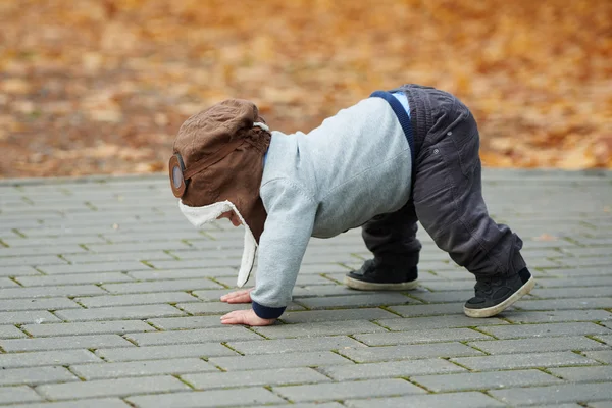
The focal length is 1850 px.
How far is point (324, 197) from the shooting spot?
6576 millimetres

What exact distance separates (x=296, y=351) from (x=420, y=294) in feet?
5.24

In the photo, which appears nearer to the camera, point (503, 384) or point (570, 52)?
point (503, 384)

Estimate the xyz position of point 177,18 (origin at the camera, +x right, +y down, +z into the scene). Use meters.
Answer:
(-1.82, -2.64, 26.36)

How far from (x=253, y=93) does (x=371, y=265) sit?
9374 mm

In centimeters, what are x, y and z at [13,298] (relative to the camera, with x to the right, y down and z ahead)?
(-112, 36, 706)

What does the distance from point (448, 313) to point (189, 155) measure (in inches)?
50.9

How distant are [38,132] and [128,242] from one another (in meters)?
5.07

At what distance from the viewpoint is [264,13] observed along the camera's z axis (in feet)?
90.5

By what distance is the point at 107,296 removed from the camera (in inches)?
282

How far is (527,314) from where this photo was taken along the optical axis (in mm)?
6986

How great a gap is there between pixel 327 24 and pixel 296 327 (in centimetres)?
1964

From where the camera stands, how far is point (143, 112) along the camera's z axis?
1515 cm

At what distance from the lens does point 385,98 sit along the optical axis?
6948 mm

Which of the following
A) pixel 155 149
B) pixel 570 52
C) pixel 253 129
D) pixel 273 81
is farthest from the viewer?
pixel 570 52

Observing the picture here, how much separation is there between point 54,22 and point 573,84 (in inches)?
331

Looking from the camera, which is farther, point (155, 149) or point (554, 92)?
point (554, 92)

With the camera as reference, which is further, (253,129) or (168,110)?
(168,110)

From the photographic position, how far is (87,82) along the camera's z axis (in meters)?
17.2

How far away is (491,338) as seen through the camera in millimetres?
6433

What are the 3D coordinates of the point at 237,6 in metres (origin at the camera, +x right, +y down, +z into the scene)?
(-1.05, -3.00, 28.15)

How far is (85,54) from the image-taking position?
787 inches

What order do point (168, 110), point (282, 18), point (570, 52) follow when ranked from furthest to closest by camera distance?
point (282, 18) > point (570, 52) > point (168, 110)
